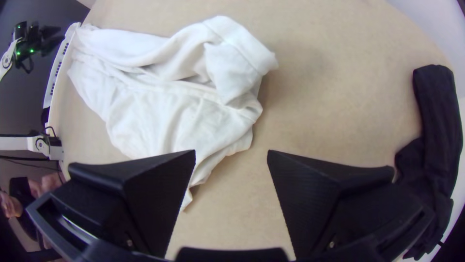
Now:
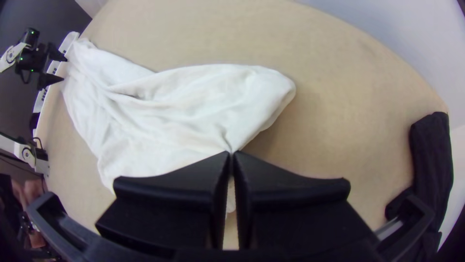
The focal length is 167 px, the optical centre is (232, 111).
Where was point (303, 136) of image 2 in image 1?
[302, 74]
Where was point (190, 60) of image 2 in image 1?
[190, 19]
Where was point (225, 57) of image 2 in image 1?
[223, 12]
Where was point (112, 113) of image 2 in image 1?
[120, 78]
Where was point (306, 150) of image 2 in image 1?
[306, 88]
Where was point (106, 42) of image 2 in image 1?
[109, 22]
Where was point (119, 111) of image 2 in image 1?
[126, 75]
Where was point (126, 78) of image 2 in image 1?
[132, 45]
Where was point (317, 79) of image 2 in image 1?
[312, 24]
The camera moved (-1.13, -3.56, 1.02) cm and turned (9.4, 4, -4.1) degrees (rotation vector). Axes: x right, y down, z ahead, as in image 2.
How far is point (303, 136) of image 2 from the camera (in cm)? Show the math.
In image 1: (302, 74)
Lens distortion: too large to triangulate
Estimated depth ≈ 17.6 cm
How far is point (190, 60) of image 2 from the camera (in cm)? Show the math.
In image 1: (190, 19)
Lens distortion: too large to triangulate
Estimated depth ≈ 23.4 cm
